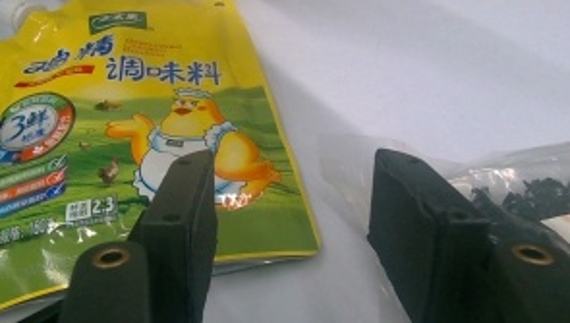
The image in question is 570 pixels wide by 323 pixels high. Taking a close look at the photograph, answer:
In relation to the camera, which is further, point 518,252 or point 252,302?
point 252,302

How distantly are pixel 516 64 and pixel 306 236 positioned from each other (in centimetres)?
18.8

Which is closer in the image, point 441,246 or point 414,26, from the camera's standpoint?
point 441,246

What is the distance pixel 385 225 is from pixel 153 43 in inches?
7.13

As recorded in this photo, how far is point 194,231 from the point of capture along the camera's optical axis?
0.08 metres

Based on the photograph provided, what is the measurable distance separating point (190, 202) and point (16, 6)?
9.00 inches

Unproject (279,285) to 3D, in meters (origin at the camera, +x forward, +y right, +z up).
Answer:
(0.163, -0.002, -0.048)

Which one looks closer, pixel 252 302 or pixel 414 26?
pixel 252 302

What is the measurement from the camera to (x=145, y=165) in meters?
0.17

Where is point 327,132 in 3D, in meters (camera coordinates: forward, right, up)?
(0.216, 0.021, 0.015)

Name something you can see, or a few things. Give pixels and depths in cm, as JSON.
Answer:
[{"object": "yellow spout pouch", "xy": [111, 132], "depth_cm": 17.8}]

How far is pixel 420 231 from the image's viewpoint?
3.14 inches

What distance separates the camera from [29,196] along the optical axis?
15.5cm

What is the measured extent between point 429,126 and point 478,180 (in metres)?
0.05

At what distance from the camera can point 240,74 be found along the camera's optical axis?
0.746 ft

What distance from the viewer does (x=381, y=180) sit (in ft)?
0.32

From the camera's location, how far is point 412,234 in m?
0.08

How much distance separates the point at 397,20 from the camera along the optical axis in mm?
287
